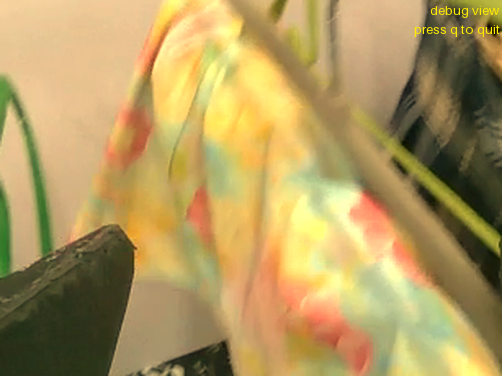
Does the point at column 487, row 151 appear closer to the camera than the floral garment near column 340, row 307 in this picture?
no
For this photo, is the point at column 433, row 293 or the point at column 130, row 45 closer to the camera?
the point at column 433, row 293
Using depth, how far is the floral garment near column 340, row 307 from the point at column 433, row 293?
3 centimeters
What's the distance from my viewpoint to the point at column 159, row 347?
70 centimeters
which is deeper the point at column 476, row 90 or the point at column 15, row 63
the point at column 15, row 63
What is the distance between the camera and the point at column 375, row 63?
54 centimeters
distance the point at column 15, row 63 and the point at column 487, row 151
32 centimeters
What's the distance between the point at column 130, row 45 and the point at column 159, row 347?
36 centimeters
